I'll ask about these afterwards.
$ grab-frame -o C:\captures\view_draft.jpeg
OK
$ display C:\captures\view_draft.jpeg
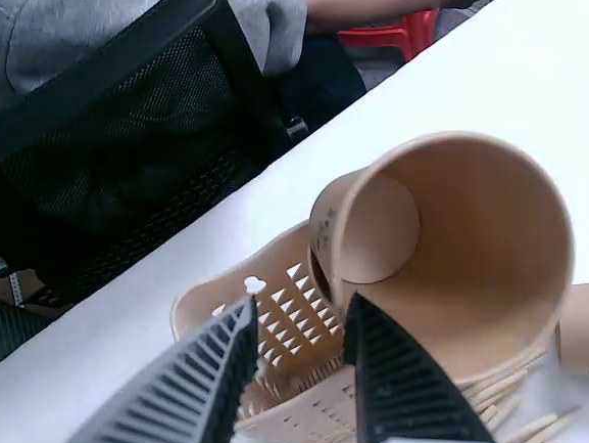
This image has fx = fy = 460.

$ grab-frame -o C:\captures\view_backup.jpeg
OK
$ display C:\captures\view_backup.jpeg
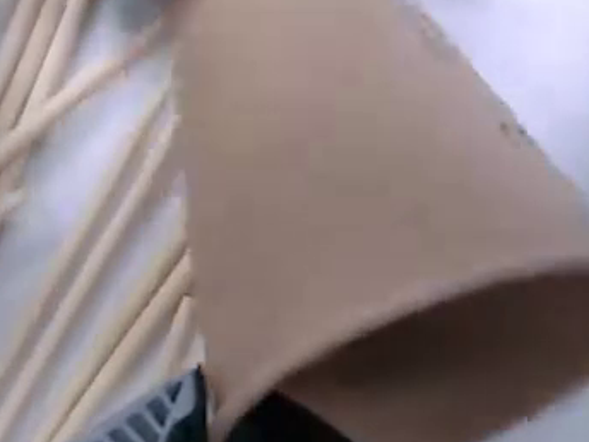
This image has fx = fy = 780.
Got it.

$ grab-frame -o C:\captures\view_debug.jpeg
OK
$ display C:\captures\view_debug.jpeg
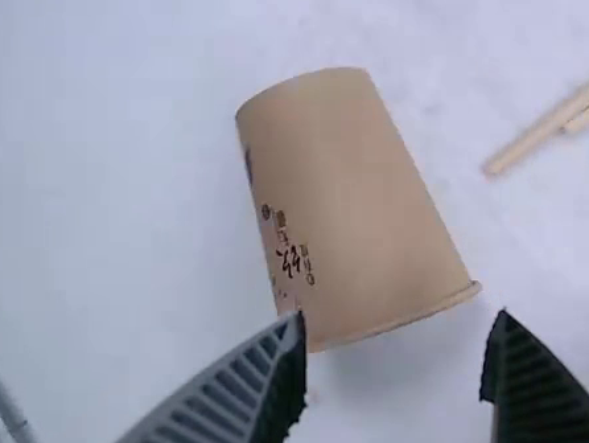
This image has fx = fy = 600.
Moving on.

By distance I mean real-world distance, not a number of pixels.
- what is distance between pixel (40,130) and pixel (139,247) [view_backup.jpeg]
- Approx. 40 millimeters
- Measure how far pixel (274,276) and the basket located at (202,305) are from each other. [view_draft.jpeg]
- Approx. 41 millimeters
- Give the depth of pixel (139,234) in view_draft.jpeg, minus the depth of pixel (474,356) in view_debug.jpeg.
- 299 millimeters
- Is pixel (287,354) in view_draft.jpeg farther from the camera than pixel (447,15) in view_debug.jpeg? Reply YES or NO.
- YES
